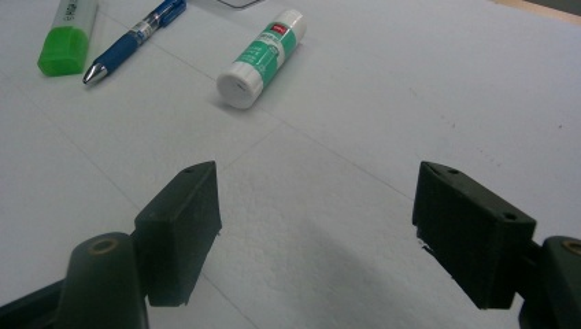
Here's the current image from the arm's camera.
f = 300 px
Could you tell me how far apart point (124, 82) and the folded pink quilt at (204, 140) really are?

The camera can't see the folded pink quilt from here.

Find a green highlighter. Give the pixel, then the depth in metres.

(66, 36), 0.207 m

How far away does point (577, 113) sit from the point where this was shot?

0.205 m.

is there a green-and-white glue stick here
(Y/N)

Y.

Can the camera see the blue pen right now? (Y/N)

Y.

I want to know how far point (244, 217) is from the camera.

0.141 m.

